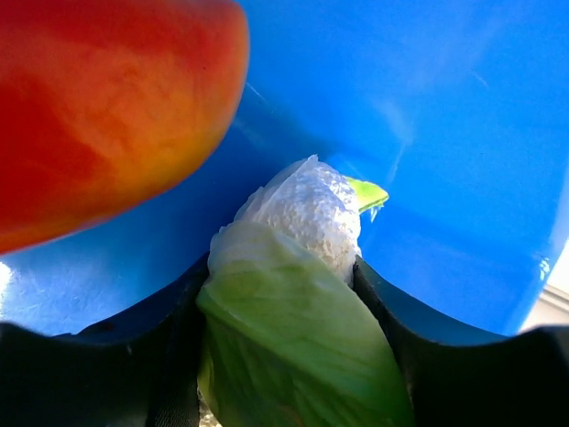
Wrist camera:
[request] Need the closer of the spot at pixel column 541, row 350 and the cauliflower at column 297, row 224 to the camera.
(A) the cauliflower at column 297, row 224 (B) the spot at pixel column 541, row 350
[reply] B
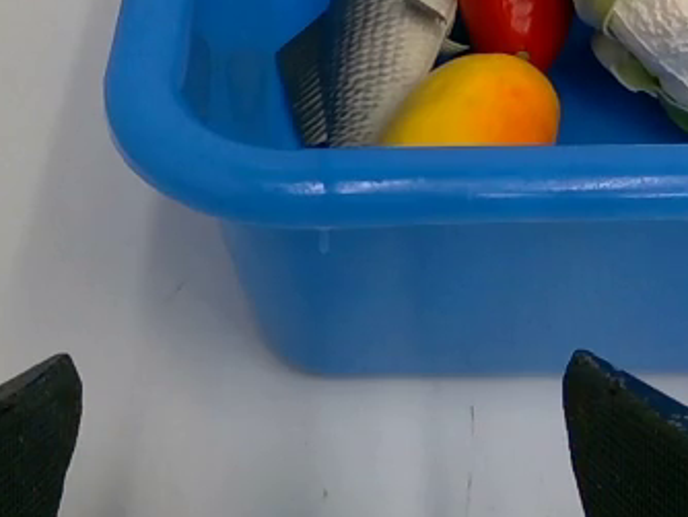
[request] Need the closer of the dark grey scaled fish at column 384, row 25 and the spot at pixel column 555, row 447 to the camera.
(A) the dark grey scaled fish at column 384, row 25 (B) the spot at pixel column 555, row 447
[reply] B
